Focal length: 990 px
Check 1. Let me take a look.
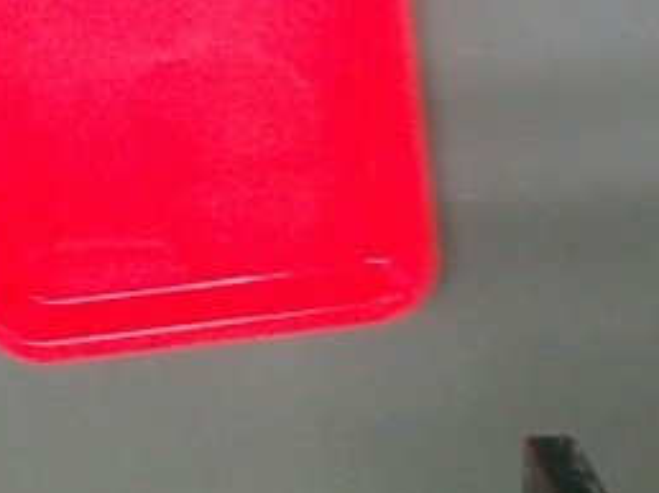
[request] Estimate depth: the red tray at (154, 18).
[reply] Roughly 20.9 inches
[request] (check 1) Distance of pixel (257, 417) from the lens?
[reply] Roughly 25.0 inches
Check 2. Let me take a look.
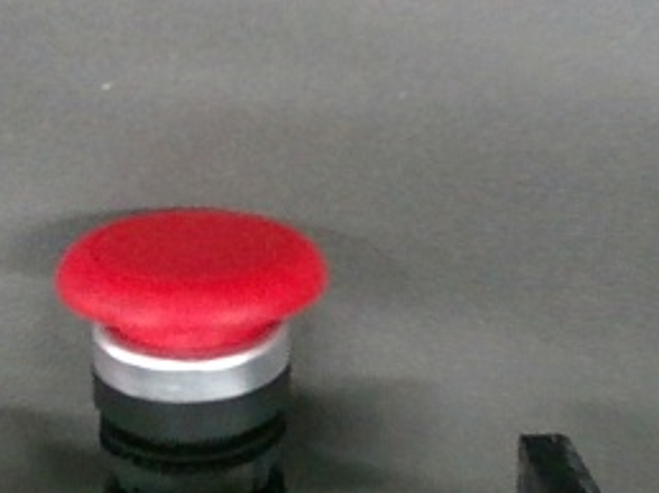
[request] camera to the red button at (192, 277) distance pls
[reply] Roughly 5.4 inches
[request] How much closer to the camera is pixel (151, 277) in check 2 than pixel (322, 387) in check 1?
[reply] 19.3 inches
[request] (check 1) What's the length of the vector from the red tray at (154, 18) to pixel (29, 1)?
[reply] Roughly 2.7 inches
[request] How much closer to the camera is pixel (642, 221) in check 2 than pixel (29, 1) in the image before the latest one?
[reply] 14.0 inches
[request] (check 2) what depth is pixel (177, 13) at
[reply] Roughly 6.0 inches
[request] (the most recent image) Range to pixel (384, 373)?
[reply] Roughly 6.9 inches
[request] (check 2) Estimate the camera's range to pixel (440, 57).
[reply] Roughly 6.2 inches
